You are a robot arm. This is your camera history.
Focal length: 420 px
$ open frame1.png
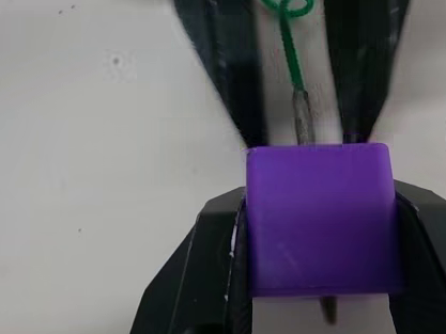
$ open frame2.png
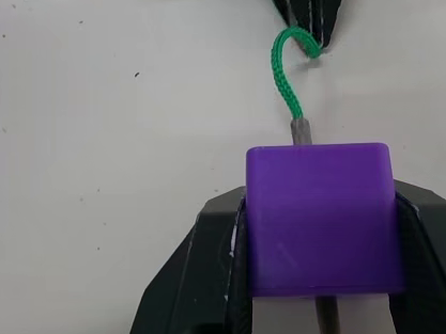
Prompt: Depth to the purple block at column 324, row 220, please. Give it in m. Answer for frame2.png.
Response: approximately 0.08 metres

